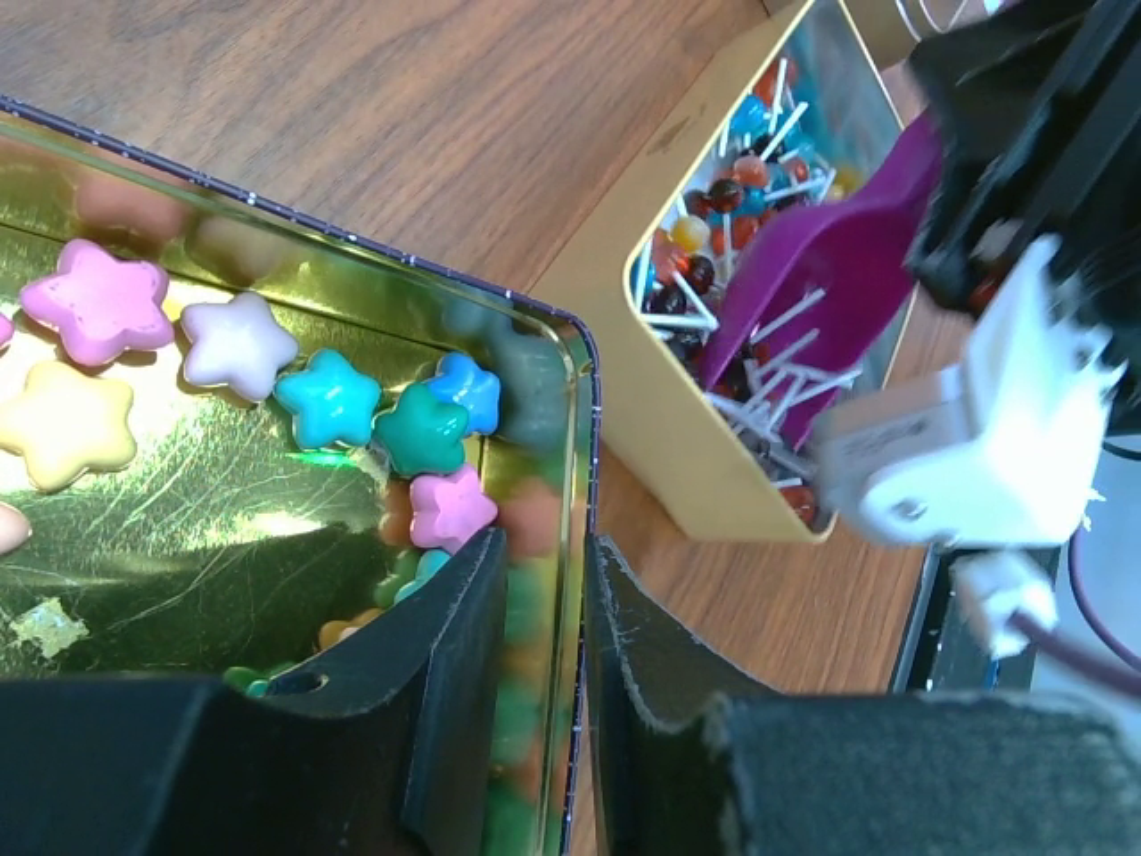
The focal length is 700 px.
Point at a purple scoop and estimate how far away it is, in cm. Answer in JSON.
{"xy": [845, 248], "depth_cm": 22.7}
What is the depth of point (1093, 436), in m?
0.17
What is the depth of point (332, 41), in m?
0.18
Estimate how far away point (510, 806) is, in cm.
14.9
